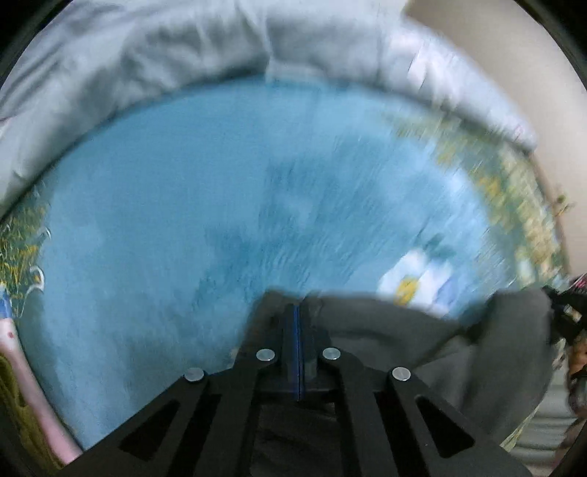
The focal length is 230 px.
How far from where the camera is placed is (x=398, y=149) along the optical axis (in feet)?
0.84

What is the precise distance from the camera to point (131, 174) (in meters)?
0.18

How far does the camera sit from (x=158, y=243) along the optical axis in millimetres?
170

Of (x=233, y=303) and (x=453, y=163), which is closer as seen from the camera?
(x=233, y=303)

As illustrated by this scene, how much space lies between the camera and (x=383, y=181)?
0.23 m

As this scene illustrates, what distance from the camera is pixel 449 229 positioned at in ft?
0.79

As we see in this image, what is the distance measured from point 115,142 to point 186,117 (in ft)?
0.31

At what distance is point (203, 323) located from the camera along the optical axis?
0.531ft

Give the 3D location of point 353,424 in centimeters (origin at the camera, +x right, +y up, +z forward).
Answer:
(1.6, -4.6, 4.5)

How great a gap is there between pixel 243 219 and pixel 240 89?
192 mm

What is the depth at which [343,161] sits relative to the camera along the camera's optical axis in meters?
0.23

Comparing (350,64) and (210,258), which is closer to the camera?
(210,258)

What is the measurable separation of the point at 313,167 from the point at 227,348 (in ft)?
0.61

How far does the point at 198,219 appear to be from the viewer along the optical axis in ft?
0.60

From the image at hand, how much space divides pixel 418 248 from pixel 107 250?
0.32m

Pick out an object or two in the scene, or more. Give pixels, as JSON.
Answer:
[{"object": "plain cream wall", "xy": [488, 44]}]

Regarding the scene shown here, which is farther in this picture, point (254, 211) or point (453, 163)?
point (453, 163)

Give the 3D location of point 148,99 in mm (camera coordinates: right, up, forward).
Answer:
(-186, 196, 196)
